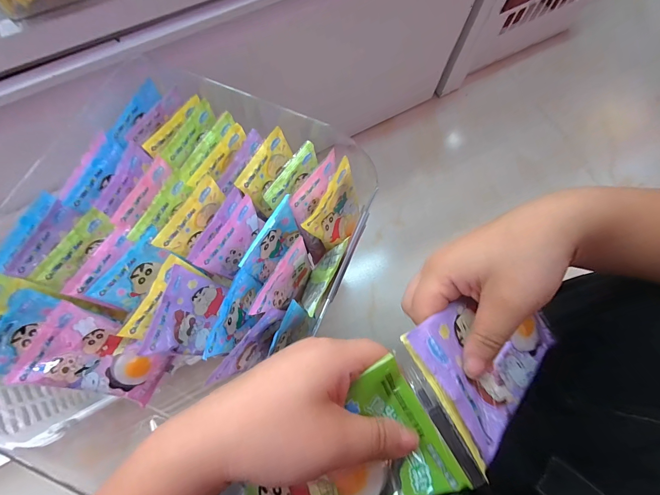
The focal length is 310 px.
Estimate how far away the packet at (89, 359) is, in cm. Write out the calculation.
Opposite edges: (30, 338), (154, 391)
Physical span ≈ 13.4 cm
Span in pixels = √((154 - 30)² + (391 - 338)²) = 135 px
Depth = focal length × physical span / span in pixels = 310 × 13.4 / 135 = 30.8 cm
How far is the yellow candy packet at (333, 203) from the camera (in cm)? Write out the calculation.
Opposite edges: (347, 157), (303, 229)
Physical span ≈ 8.8 cm
Span in pixels = √((347 - 303)² + (229 - 157)²) = 84 px
Depth = focal length × physical span / span in pixels = 310 × 8.8 / 84 = 32.5 cm
